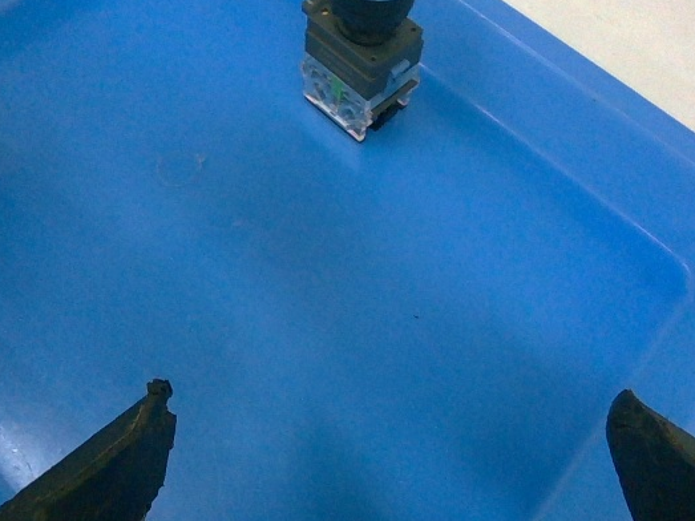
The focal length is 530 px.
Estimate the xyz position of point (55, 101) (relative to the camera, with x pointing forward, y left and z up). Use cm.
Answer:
(20.9, 11.2, 6.1)

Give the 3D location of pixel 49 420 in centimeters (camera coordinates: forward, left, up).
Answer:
(15.6, 8.8, -4.8)

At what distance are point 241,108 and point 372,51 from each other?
0.062 metres

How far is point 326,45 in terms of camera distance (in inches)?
7.21

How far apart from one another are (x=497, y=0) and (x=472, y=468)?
17.1 centimetres

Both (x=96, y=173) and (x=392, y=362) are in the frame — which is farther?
(x=96, y=173)

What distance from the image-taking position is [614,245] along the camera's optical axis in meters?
0.199

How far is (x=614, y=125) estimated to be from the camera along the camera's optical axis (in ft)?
0.633

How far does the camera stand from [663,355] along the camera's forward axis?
17.7 centimetres

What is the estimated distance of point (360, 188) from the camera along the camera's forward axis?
7.92 inches

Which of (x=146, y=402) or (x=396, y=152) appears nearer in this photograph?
(x=146, y=402)

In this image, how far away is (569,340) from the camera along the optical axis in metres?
0.182

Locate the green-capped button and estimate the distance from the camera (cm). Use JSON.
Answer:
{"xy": [363, 40], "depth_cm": 17.5}

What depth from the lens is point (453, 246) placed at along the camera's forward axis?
0.194 metres

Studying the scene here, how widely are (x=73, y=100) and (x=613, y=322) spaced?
0.216m

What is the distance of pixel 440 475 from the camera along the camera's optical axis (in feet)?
0.518

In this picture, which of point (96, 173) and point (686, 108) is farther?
point (686, 108)

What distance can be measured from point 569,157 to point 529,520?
13.1 cm
